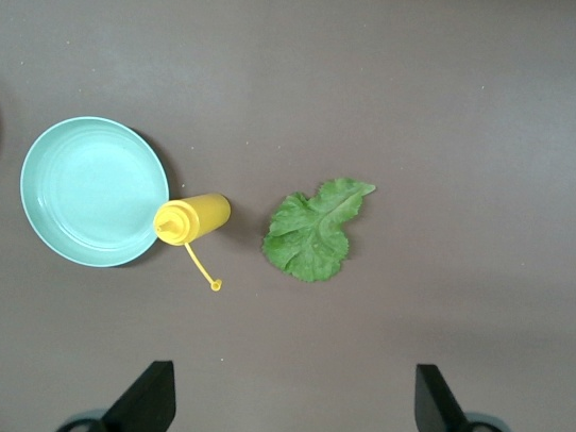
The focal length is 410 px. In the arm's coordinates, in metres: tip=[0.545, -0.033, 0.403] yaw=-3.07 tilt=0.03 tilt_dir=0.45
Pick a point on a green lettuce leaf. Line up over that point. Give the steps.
Green lettuce leaf: pixel (314, 227)
Spot straight below the gripper: (322, 230)
Error right in the image ≈ -0.012 m
Error up in the image ≈ 0.005 m
Image right, in the arm's axes = (cos(yaw), sin(yaw)) = (cos(-3.07), sin(-3.07)) = (-0.997, -0.072)
Image up, in the arm's axes = (-sin(yaw), cos(yaw)) = (0.072, -0.997)
Move = error right × image right + error up × image up = -0.012 × (-0.997, -0.072) + 0.005 × (0.072, -0.997) = (0.012, -0.004) m
Goal = tip + move = (0.545, -0.033) + (0.012, -0.004) = (0.557, -0.037) m
Distance to move = √(0.012² + (-0.004)²) = 0.013 m
Already lined up (within 0.02 m)? 0.013 < 0.02, so yes
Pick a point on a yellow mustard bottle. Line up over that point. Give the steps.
Yellow mustard bottle: pixel (191, 219)
Spot straight below the gripper: (322, 230)
Error right in the image ≈ -0.131 m
Error up in the image ≈ 0.031 m
Image right, in the arm's axes = (cos(yaw), sin(yaw)) = (cos(-3.07), sin(-3.07)) = (-0.997, -0.072)
Image up, in the arm's axes = (-sin(yaw), cos(yaw)) = (0.072, -0.997)
Move = error right × image right + error up × image up = -0.131 × (-0.997, -0.072) + 0.031 × (0.072, -0.997) = (0.133, -0.021) m
Goal = tip + move = (0.545, -0.033) + (0.133, -0.021) = (0.678, -0.054) m
Distance to move = √(0.133² + (-0.021)²) = 0.135 m
Already lined up (within 0.02 m)? 0.135 ≥ 0.02, so no
